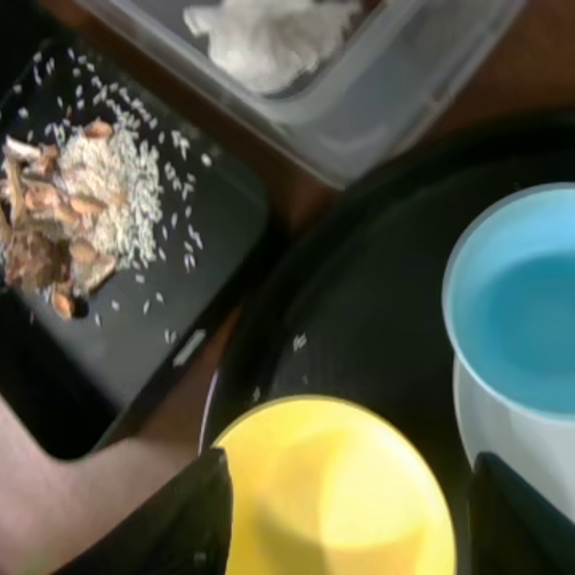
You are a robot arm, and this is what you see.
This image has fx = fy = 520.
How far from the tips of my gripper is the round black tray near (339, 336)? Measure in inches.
7.3 inches
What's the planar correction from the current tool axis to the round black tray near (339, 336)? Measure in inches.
left 0.1 inches, down 2.7 inches
